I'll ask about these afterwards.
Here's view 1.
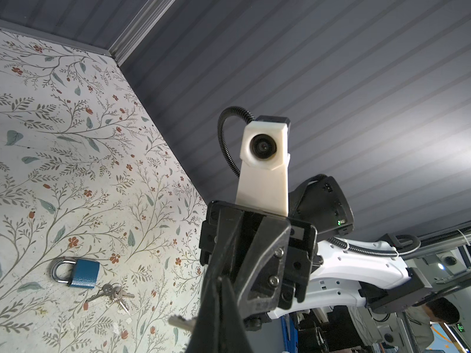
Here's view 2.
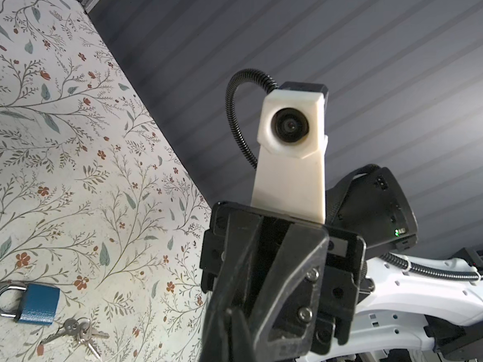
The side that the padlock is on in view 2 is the left.
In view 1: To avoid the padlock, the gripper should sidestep right.
